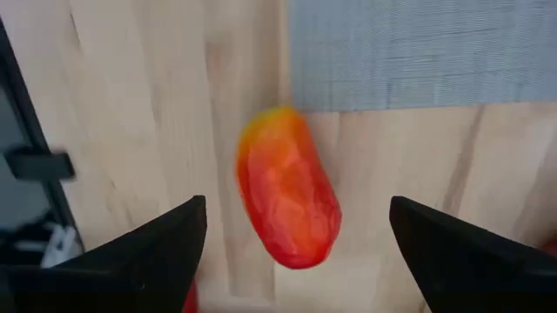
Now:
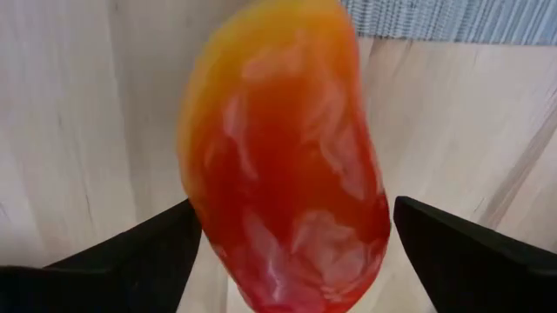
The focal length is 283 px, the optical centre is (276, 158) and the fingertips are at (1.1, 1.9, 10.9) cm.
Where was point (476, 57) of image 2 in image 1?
[403, 115]
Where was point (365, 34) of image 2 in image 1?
[333, 110]
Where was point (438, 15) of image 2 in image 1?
[373, 97]
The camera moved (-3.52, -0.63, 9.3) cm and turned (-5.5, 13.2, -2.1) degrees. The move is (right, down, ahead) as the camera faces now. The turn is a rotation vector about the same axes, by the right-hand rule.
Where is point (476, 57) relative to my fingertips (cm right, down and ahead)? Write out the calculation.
Match in image 1: (403, 115)
Lens distortion: small
With the camera's turn undone = (403, 115) rotated by (5.5, -13.2, 2.1) degrees = (334, 94)
Parallax in x = 334 - 476 = -142 px
Pixels from centre = 334 - 276 = 58 px
Depth = (focal length * move right - pixels from centre * move ahead) / parallax = (283 * (-3.52) - 58 * 9.3) / (-142) = (-996.16 - 539.4) / (-142) = -1535.56 / (-142) = 10.8 cm
Right of the camera = (x - centre x) * depth / focal length = (476 - 276) * 10.8 / 283 = 7.6 cm
Down from the camera = (y - centre y) * depth / focal length = (57 - 158) * 10.8 / 283 = -3.9 cm
From the fingertips = (right, down, depth) - fingertips = (7.6, -3.9, 10.8) - (1.1, 1.9, 10.9) = (6.5, -5.8, -0.1) cm
If I closed now, would that point be between the fingertips? no
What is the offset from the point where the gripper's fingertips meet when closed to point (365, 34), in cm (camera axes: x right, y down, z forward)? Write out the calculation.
Match in image 1: (333, 110)
Lens distortion: small
With the camera's turn undone = (333, 110) rotated by (5.5, -13.2, 2.1) degrees = (270, 84)
Parallax in x = 270 - 365 = -95 px
Pixels from centre = 270 - 276 = -6 px
Depth = (focal length * move right - pixels from centre * move ahead) / parallax = (283 * (-3.52) - (-6) * 9.3) / (-95) = (-996.16 - (-55.8)) / (-95) = -940.36 / (-95) = 9.9 cm
Right of the camera = (x - centre x) * depth / focal length = (365 - 276) * 9.9 / 283 = 3.1 cm
Down from the camera = (y - centre y) * depth / focal length = (34 - 158) * 9.9 / 283 = -4.3 cm
From the fingertips = (right, down, depth) - fingertips = (3.1, -4.3, 9.9) - (1.1, 1.9, 10.9) = (2.0, -6.2, -1.0) cm
If I closed now, would that point be between the fingertips? no
